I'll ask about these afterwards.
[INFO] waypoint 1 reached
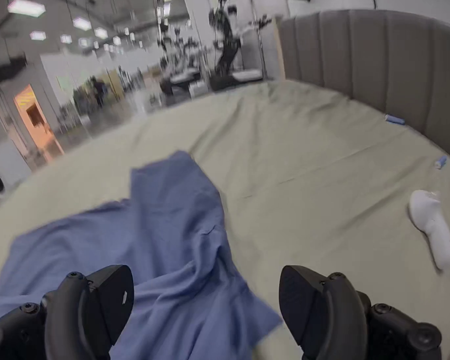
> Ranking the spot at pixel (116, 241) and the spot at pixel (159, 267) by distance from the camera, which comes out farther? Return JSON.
{"estimate": "spot at pixel (116, 241)"}
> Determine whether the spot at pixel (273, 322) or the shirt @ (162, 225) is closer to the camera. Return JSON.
{"estimate": "spot at pixel (273, 322)"}
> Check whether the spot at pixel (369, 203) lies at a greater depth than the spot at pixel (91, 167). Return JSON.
{"estimate": false}
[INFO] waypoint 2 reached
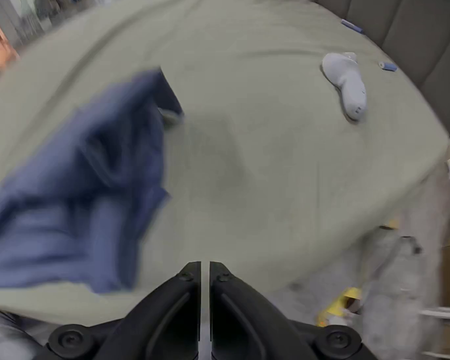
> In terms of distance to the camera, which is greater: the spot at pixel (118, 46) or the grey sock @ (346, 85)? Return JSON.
{"estimate": "spot at pixel (118, 46)"}
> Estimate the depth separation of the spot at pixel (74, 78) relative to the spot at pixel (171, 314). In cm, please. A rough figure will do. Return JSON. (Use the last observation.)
{"estimate_cm": 18}
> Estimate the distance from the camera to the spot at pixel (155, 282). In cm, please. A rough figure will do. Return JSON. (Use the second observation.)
{"estimate_cm": 14}
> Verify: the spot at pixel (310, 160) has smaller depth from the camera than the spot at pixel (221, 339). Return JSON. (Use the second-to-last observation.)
{"estimate": false}
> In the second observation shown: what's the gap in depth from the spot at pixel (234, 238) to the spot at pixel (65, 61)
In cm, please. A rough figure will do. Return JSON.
{"estimate_cm": 12}
